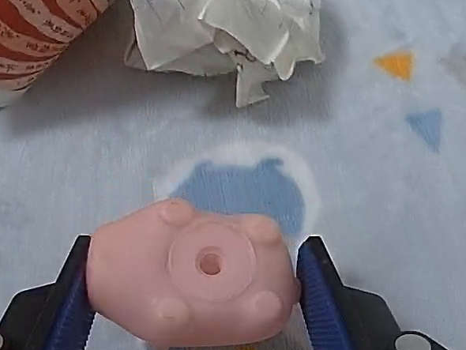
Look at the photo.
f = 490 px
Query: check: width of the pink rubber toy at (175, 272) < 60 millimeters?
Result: yes
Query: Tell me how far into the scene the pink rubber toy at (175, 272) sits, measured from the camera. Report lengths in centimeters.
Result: Close to 9.8 centimeters.
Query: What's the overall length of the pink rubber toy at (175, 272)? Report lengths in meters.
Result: I'd put the pink rubber toy at (175, 272) at 0.044 meters.
